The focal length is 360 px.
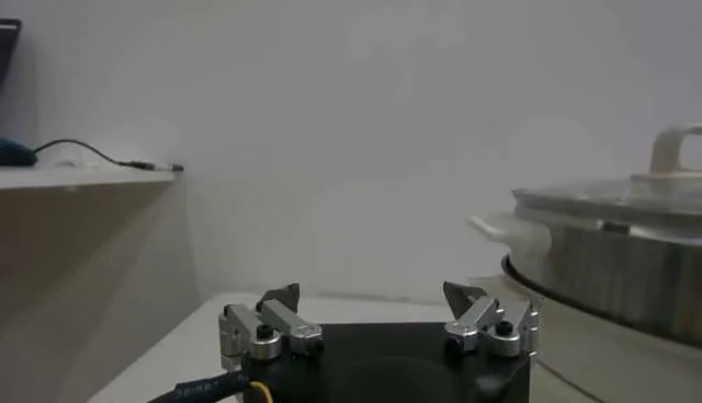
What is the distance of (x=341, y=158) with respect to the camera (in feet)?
2.07

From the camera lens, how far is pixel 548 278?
266 millimetres

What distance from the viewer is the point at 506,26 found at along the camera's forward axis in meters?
0.59

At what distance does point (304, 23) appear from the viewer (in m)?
0.61

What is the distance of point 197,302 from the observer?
0.66m

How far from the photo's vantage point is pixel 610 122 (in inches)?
23.54

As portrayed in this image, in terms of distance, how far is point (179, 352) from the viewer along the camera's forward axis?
1.431 ft

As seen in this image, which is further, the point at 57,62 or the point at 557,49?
the point at 57,62

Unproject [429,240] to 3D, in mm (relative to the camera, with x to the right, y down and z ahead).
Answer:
(132, 62, 635)

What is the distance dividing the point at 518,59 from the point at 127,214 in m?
0.73

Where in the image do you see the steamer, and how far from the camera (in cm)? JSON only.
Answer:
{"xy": [614, 263], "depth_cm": 22.0}

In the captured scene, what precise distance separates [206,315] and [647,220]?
54.0 cm

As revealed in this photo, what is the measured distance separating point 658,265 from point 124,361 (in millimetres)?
812

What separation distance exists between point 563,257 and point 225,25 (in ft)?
2.05

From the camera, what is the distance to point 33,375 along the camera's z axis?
2.245ft

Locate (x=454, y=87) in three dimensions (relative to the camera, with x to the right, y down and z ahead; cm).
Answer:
(16.9, -19.9, 60.7)

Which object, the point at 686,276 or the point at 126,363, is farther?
the point at 126,363

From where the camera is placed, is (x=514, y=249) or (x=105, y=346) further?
(x=105, y=346)
